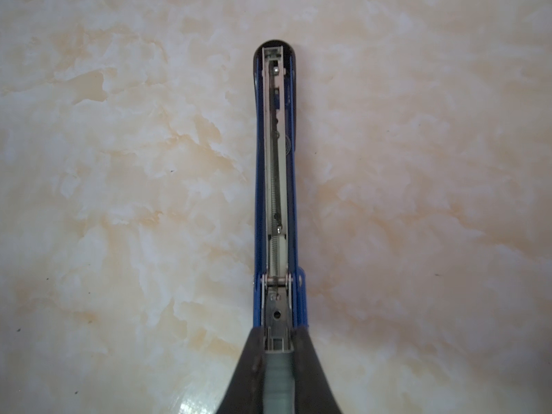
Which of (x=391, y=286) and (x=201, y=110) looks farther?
(x=201, y=110)

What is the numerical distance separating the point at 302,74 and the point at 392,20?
80mm

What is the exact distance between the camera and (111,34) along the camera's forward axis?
0.20 m

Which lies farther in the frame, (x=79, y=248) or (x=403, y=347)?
(x=79, y=248)

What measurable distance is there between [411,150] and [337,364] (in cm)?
13.7

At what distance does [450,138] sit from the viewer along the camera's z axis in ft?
0.51

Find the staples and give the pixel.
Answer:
[278,380]

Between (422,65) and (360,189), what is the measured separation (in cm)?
10.0

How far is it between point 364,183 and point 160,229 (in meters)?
0.14

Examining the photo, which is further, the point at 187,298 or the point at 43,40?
the point at 43,40

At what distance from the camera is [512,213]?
0.471 feet

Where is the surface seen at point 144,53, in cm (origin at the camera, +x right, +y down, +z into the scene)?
(-11.1, -12.0, 19.4)

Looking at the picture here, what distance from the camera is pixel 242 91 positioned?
178mm

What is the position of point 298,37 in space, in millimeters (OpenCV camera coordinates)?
(18, -125, 183)

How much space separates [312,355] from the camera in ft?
0.25

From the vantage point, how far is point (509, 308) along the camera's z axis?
134mm

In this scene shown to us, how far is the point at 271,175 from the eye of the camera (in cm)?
13.8

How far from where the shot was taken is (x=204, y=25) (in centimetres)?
19.4
